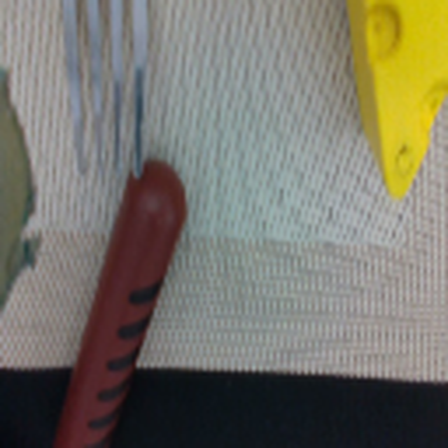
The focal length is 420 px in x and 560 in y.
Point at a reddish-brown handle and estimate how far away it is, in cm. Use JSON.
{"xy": [152, 211], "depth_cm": 13.0}
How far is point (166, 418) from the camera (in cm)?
17.7
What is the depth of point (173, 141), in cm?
13.4
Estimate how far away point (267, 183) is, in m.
0.140
